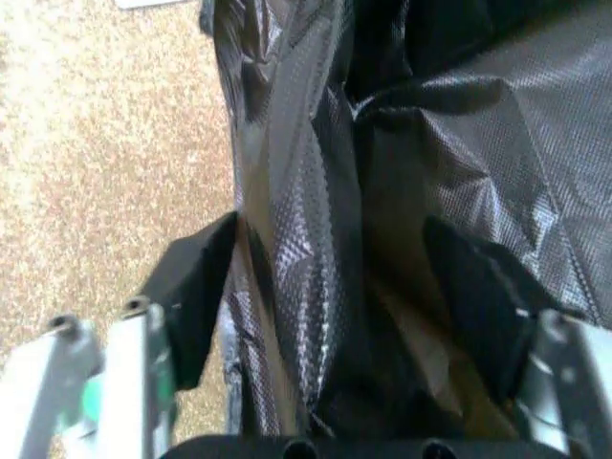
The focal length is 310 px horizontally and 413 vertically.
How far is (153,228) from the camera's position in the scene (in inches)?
12.48

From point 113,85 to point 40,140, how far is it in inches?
3.11

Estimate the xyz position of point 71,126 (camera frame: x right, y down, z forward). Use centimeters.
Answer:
(-23.6, -8.0, 31.0)

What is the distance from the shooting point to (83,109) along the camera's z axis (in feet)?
1.039

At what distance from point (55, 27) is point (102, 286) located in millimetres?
213

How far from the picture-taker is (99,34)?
0.335 metres

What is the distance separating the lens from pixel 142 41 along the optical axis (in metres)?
0.349

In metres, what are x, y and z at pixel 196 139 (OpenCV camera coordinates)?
(-0.123, -0.079, 0.349)

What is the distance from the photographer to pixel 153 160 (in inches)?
12.99

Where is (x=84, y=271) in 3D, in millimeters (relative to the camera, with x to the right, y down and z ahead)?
(-208, 27, 290)

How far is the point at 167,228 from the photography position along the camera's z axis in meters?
0.321

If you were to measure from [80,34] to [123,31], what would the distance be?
42mm

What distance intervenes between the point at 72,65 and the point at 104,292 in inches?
7.22

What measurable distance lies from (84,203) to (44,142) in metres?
0.058

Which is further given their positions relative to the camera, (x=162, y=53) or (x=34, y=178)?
(x=162, y=53)

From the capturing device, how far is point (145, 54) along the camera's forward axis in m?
0.348

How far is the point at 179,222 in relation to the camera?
0.326 m

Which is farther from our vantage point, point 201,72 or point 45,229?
point 201,72

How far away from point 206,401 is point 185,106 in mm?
238

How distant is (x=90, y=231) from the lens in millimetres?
298

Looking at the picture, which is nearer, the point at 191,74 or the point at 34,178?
the point at 34,178
